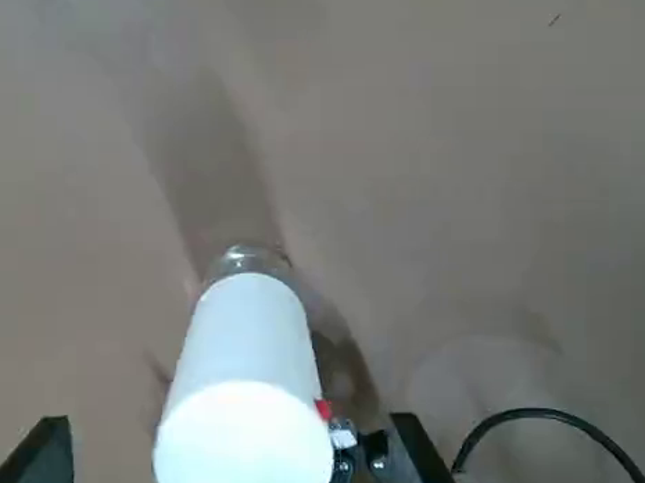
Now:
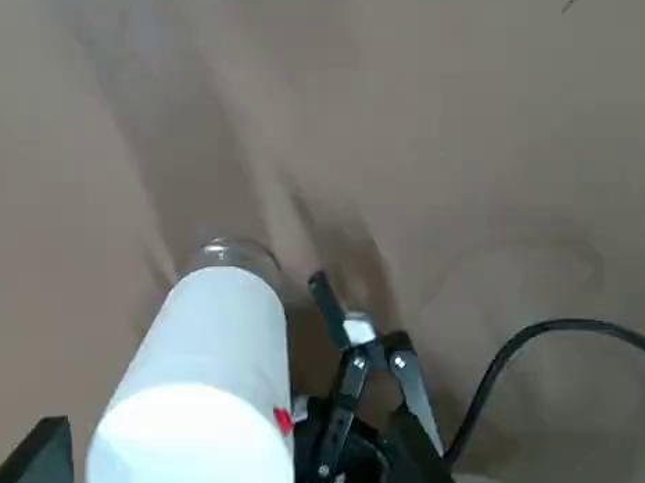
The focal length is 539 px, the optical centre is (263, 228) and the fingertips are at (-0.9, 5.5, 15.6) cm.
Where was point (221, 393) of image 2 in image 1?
[271, 388]
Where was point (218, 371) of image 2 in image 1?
[265, 369]
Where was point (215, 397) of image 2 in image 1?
[267, 392]
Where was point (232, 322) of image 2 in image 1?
[266, 323]
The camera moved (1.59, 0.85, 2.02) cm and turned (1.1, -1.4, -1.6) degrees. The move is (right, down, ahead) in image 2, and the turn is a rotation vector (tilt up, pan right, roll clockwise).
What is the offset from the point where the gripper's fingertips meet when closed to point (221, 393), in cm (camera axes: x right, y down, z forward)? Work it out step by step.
Match in image 1: (271, 388)
Lens distortion: small
Without the rotation = (271, 388) rotated by (-1.1, 1.4, 1.6) degrees = (280, 400)
Shift in x = 280 - 221 = 59 px
Pixels from centre = 280 - 263 = 17 px
Depth = (focal length * move right - pixels from centre * move ahead) / shift = (539 * 1.59 - 17 * 2.02) / 59 = (857.01 - 34.34) / 59 = 822.67 / 59 = 13.9 cm
Right of the camera = (x - centre x) * depth / focal length = (221 - 263) * 13.9 / 539 = -1.1 cm
Down from the camera = (y - centre y) * depth / focal length = (393 - 228) * 13.9 / 539 = 4.3 cm
From the fingertips = (right, down, depth) - fingertips = (-1.1, 4.3, 13.9) - (-0.9, 5.5, 15.6) = (-0.2, -1.2, -1.7) cm
Would closing now pinch that exact spot? maybe
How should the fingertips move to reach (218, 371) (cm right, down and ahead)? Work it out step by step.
Match in image 1: (265, 369)
Lens distortion: small
Without the rotation = (265, 369) rotated by (-1.1, 1.4, 1.6) degrees = (274, 380)
Shift in x = 274 - 218 = 56 px
Pixels from centre = 274 - 263 = 11 px
Depth = (focal length * move right - pixels from centre * move ahead) / shift = (539 * 1.59 - 11 * 2.02) / 56 = (857.01 - 22.22) / 56 = 834.79 / 56 = 14.9 cm
Right of the camera = (x - centre x) * depth / focal length = (218 - 263) * 14.9 / 539 = -1.2 cm
Down from the camera = (y - centre y) * depth / focal length = (371 - 228) * 14.9 / 539 = 4.0 cm
From the fingertips = (right, down, depth) - fingertips = (-1.2, 4.0, 14.9) - (-0.9, 5.5, 15.6) = (-0.3, -1.5, -0.7) cm
Would closing now pinch that exact spot? maybe
